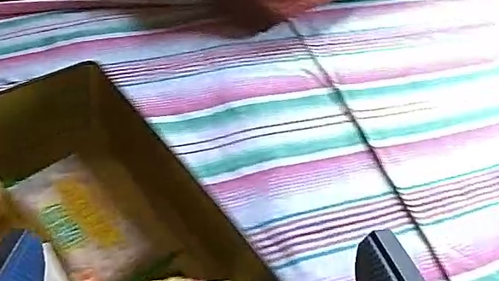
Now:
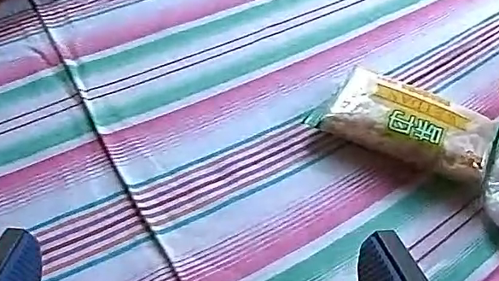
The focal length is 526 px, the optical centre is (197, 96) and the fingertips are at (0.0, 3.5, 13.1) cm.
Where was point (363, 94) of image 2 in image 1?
out of view
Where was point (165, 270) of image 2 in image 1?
[427, 252]
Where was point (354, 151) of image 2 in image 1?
out of view
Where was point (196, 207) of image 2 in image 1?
[448, 211]
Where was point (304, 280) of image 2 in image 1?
out of view
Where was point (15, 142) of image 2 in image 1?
[300, 140]
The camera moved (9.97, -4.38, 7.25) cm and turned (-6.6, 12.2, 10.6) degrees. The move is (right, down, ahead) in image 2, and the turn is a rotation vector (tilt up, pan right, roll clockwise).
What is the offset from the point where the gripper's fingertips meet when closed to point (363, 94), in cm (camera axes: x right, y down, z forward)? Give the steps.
In image 1: out of view, so can't triangulate
Estimated depth: about 29.3 cm
Right of the camera: about 9.6 cm
Down from the camera: about -0.1 cm
From the fingertips = (right, down, depth) - fingertips = (9.6, -0.1, 29.3) - (0.0, 3.5, 13.1) = (9.6, -3.6, 16.2) cm
Between the fingers? no
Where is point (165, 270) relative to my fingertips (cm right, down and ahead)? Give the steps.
In image 1: (427, 252)
Lens distortion: too large to triangulate
Estimated depth: about 23.9 cm
Right of the camera: about -1.5 cm
Down from the camera: about 8.2 cm
From the fingertips = (right, down, depth) - fingertips = (-1.5, 8.2, 23.9) - (0.0, 3.5, 13.1) = (-1.5, 4.7, 10.8) cm
Between the fingers? no
